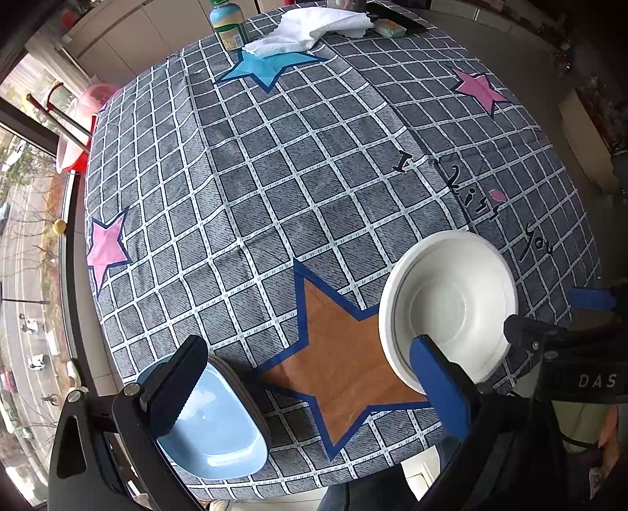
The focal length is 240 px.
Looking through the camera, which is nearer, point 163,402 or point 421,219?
point 163,402

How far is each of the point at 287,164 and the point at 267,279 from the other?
4.61 inches

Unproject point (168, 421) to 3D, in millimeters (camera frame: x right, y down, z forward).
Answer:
(-50, 56, 62)

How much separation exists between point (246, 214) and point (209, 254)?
0.178 feet

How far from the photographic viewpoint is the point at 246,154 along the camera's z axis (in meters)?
0.235

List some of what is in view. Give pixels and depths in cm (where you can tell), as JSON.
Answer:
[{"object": "worktop", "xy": [274, 177], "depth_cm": 22.9}, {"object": "bottle", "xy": [227, 23]}, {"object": "bowl", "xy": [220, 428], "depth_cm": 19.6}, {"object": "towel", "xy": [314, 31]}]

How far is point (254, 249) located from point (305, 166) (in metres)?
0.097

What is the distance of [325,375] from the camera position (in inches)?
7.78

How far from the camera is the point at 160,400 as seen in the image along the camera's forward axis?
61 mm

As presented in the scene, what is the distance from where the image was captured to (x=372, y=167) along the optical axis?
0.725ft

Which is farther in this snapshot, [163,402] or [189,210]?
[189,210]

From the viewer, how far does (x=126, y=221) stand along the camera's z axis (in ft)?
0.783

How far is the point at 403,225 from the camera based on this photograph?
20.7 cm

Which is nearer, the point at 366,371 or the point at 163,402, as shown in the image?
the point at 163,402

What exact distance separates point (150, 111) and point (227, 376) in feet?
1.322

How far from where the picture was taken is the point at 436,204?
20.2cm

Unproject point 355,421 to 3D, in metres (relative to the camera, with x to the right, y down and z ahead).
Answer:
(0.043, 0.146, 0.189)

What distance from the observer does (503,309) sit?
0.151 meters
